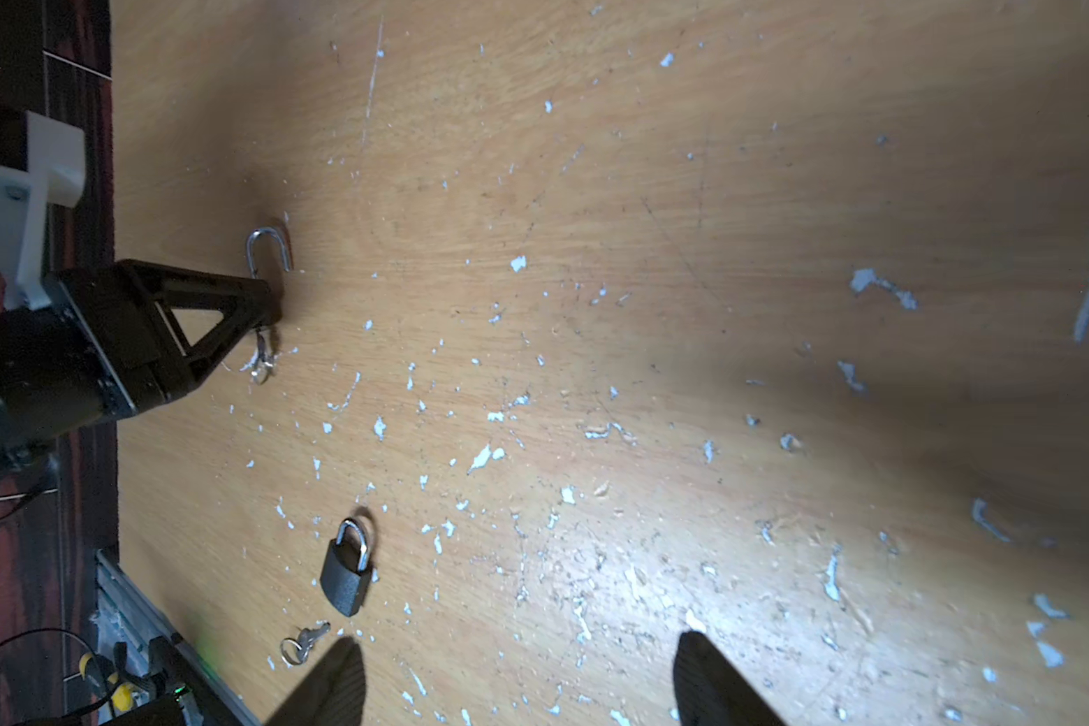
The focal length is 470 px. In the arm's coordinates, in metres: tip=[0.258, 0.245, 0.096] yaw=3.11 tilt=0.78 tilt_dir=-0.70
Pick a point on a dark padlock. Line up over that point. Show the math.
Dark padlock: pixel (344, 578)
Where the gripper would land: (663, 540)
Error right in the picture ≈ -0.175 m
Error up in the picture ≈ -0.052 m
Picture right, in the arm's axes = (cos(yaw), sin(yaw)) = (cos(3.11), sin(3.11)) = (-1.000, 0.032)
Picture up, in the arm's axes = (-sin(yaw), cos(yaw)) = (-0.032, -1.000)
Move = error right · picture right + error up · picture up = -0.175 · (-1.000, 0.032) + (-0.052) · (-0.032, -1.000) = (0.177, 0.046) m
Goal = tip + move = (0.258, 0.245) + (0.177, 0.046) = (0.435, 0.291) m
Length of the move = √(0.177² + 0.046²) = 0.183 m
Lined up already (within 0.02 m)? 0.183 ≥ 0.02, so no
